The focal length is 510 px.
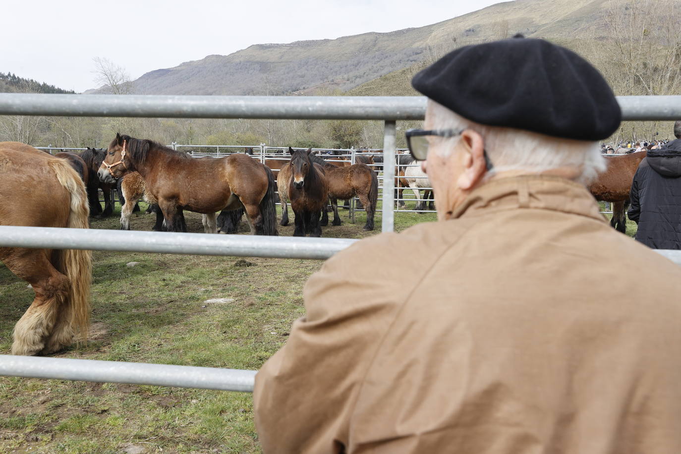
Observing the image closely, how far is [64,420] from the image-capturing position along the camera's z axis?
323 centimetres

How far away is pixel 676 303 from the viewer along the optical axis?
2.62 feet

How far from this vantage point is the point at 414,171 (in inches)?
607

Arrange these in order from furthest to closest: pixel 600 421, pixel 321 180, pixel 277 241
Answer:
pixel 321 180 → pixel 277 241 → pixel 600 421

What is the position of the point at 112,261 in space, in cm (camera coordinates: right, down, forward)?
(-391, 60, 868)

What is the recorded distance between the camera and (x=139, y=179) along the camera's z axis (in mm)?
11617

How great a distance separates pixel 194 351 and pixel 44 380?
1.18 meters

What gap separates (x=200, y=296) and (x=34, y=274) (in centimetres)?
251

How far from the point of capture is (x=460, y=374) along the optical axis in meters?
0.76

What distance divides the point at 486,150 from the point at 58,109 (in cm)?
122

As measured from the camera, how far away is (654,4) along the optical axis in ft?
104

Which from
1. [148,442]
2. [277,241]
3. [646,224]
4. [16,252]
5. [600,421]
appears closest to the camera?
[600,421]

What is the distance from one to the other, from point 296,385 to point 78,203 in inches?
172

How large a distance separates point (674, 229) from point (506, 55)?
17.5 feet

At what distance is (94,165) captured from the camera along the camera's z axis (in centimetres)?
1322

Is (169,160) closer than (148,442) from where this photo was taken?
No

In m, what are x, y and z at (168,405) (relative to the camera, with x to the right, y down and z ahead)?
(-1.17, 1.22, 3.45)

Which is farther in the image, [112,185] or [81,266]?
[112,185]

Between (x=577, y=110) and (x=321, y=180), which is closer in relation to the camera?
(x=577, y=110)

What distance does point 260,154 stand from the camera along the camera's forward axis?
17.0m

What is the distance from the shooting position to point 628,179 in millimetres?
10500

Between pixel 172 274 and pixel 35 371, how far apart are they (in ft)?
21.5

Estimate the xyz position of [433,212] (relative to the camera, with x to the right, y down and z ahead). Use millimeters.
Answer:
(2782, -423, 15148)
